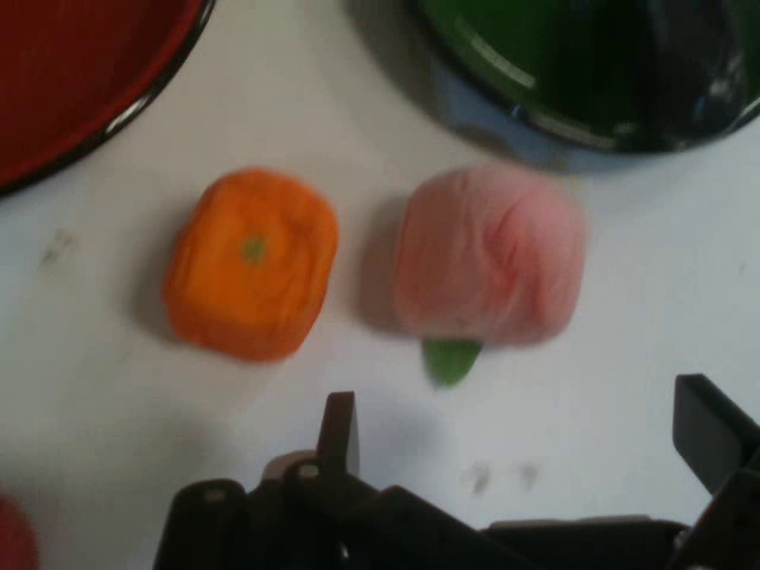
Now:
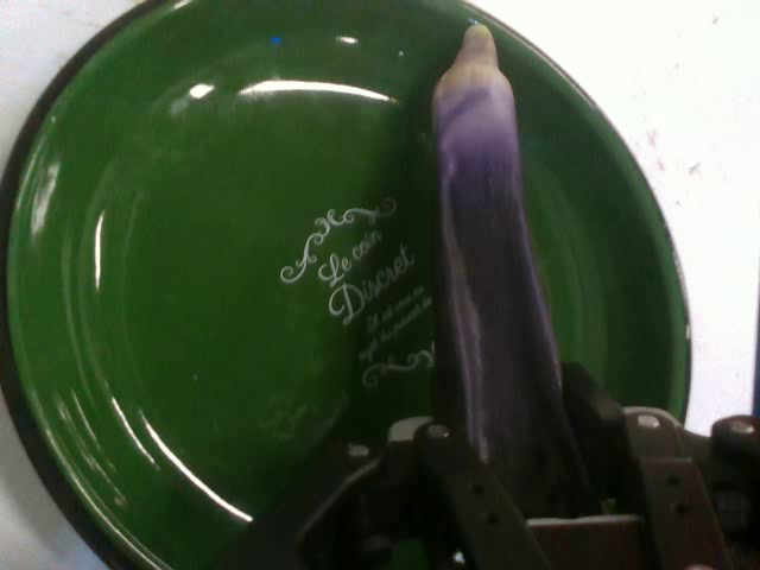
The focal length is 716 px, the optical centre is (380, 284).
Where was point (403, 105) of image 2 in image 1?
out of view
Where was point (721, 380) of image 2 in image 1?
out of view
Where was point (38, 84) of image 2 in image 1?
out of view
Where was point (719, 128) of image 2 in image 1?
out of view
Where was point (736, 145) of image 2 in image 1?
out of view
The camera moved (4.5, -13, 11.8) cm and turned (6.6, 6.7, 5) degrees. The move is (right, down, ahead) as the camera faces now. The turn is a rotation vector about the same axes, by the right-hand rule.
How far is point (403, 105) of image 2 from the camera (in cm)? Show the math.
In image 1: out of view, so can't triangulate
Depth: about 27.9 cm
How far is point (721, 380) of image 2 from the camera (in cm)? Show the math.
In image 1: out of view, so can't triangulate
Depth: about 30.1 cm
